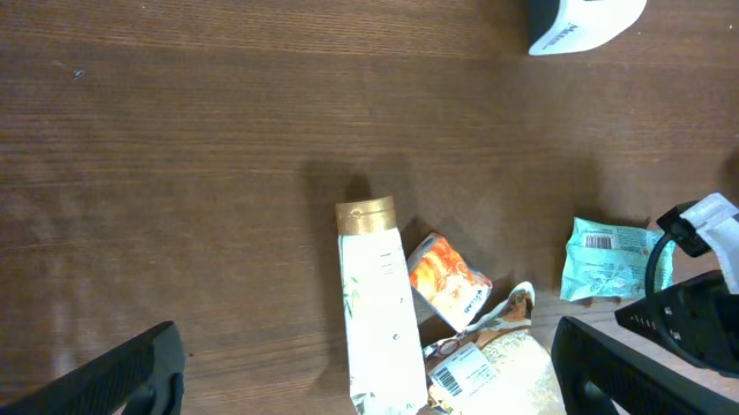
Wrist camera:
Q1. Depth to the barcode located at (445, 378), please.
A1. It's about 320 millimetres away.

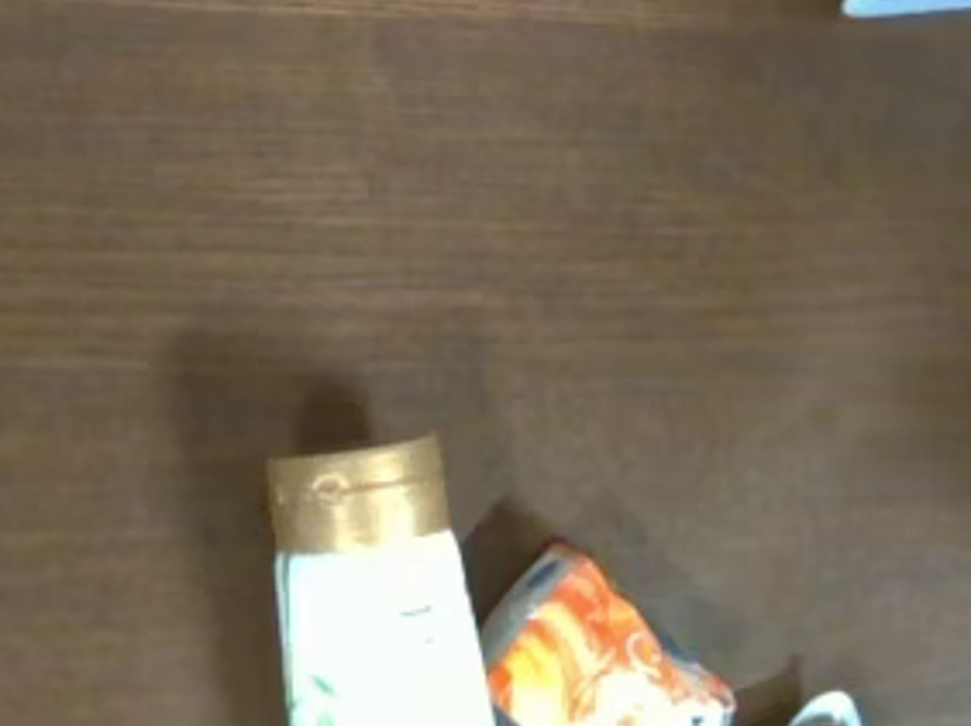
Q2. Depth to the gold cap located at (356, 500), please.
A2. It's about 288 millimetres away.

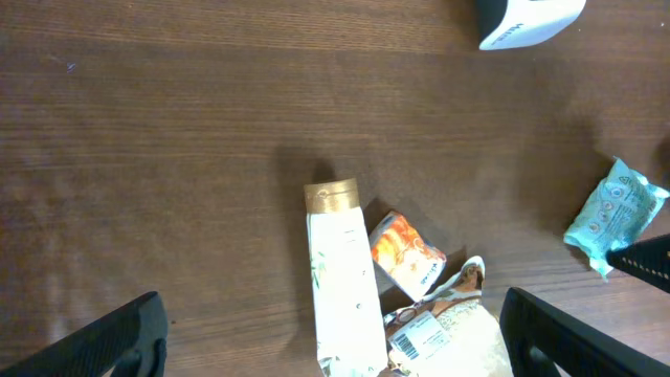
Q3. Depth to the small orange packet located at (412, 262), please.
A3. It's about 324 millimetres away.

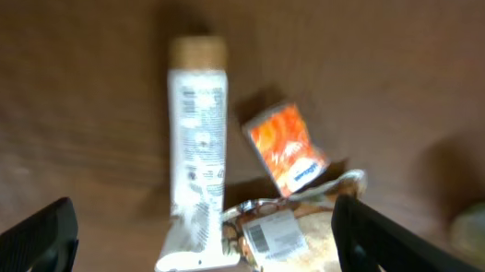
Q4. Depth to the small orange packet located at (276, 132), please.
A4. It's about 271 millimetres away.

